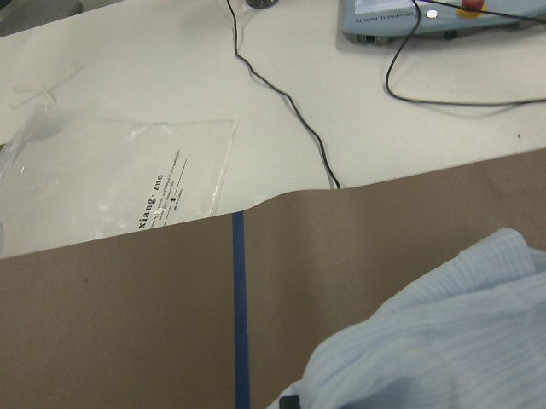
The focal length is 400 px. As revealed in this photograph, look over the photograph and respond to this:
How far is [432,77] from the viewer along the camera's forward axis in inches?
20.33

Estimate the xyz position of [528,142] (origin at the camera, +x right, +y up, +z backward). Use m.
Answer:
(0.277, 0.070, -0.429)

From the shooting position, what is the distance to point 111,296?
310 millimetres

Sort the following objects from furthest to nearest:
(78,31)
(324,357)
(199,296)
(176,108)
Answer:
(78,31)
(176,108)
(199,296)
(324,357)

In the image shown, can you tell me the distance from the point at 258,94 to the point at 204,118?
0.09 meters

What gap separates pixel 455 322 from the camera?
0.21 m

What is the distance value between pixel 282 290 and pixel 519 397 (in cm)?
15.0

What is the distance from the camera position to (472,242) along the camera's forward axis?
272 millimetres

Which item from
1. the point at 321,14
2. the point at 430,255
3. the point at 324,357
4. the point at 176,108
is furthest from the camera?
the point at 321,14

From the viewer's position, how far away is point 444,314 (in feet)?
0.70

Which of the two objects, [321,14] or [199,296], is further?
[321,14]

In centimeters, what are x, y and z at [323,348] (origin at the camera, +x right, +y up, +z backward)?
(2.5, -7.2, -20.0)

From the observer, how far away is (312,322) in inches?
10.42

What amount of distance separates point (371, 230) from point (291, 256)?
0.06 metres

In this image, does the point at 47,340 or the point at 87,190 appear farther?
the point at 87,190

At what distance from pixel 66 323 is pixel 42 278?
2.16 inches

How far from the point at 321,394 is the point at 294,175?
12.17 inches

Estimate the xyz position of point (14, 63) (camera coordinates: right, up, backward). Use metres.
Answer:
(-0.509, 0.283, -0.776)

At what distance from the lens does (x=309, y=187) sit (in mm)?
455

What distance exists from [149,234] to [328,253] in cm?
15.2

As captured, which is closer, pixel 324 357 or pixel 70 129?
pixel 324 357

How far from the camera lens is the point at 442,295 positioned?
8.72 inches

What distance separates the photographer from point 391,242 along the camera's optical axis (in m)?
0.28
